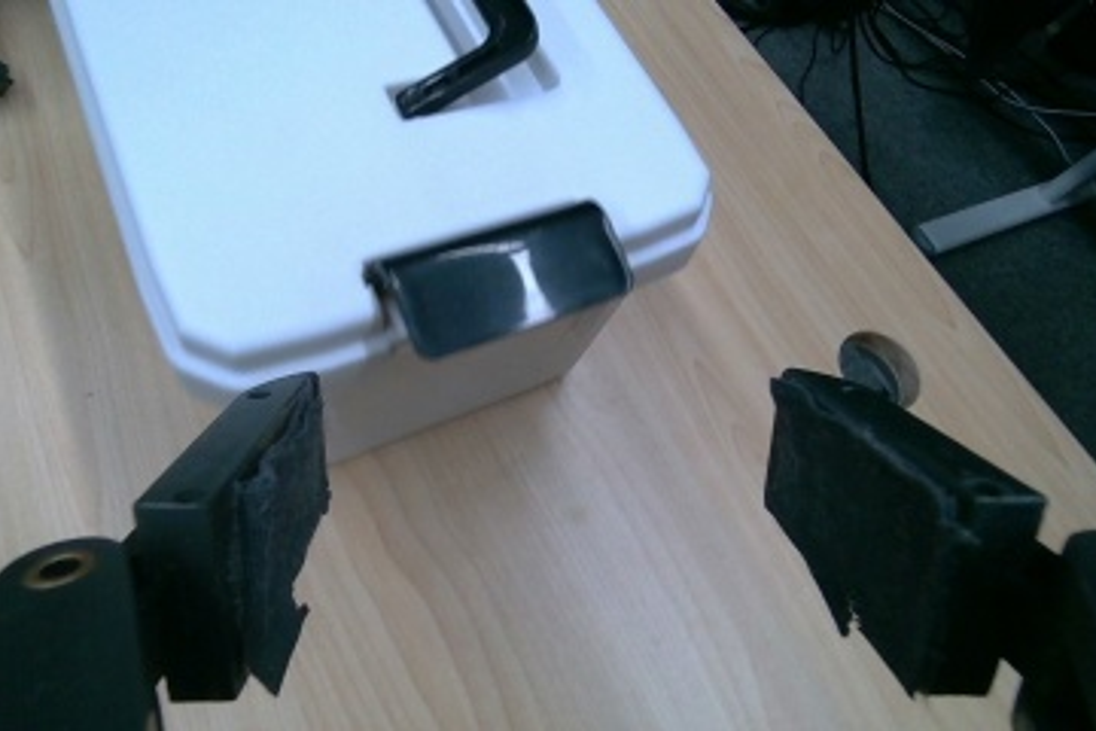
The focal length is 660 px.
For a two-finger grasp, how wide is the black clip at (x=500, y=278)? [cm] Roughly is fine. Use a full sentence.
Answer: The true width of the black clip at (x=500, y=278) is 3 centimeters.
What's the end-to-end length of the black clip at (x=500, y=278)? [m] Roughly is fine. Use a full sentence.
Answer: The real-world length of the black clip at (x=500, y=278) comes to approximately 0.07 meters.
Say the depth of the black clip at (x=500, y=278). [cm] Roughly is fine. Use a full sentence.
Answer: Measured from the camera, the black clip at (x=500, y=278) is 19 centimeters away.
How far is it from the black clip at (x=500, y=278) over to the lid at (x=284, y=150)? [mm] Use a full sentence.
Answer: The 3D distance between the black clip at (x=500, y=278) and the lid at (x=284, y=150) comes to 79 millimeters.
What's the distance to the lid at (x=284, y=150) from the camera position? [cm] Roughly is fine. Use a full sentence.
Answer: From the viewpoint of this photo, the lid at (x=284, y=150) is 20 centimeters away.
